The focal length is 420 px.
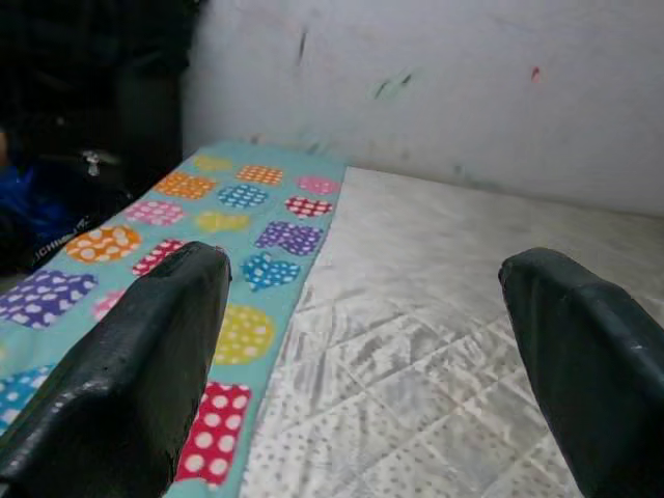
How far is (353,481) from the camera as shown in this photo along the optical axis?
1.612 feet

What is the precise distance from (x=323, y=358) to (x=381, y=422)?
13.5 cm

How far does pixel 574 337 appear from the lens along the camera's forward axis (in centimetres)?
7.4

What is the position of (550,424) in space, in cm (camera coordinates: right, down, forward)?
(4.4, 3.6, 8.4)

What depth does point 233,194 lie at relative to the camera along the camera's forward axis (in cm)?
112.5

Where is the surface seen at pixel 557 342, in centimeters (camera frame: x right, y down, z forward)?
(4.3, 1.9, 8.0)

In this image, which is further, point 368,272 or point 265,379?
point 368,272

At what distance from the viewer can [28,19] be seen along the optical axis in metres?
1.035

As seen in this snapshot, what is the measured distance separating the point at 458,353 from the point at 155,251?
60.6 cm

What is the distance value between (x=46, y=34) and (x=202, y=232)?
657mm

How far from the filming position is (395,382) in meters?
0.636

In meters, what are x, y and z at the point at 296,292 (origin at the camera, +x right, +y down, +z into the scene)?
(-0.070, 0.091, 0.795)

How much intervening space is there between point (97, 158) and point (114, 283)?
2.134ft

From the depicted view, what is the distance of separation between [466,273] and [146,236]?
70.2cm

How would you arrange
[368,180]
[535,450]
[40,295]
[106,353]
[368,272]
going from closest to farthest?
[106,353] → [535,450] → [40,295] → [368,272] → [368,180]

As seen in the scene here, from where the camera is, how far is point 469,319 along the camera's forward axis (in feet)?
2.624

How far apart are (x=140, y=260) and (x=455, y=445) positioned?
634 mm

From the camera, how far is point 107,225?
34.86 inches

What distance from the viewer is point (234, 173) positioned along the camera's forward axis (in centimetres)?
124.5

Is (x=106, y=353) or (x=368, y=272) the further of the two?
(x=368, y=272)

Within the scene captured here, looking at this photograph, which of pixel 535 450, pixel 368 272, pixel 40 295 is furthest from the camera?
pixel 368 272

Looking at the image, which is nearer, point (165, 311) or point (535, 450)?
point (165, 311)

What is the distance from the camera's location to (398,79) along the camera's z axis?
1.380 m
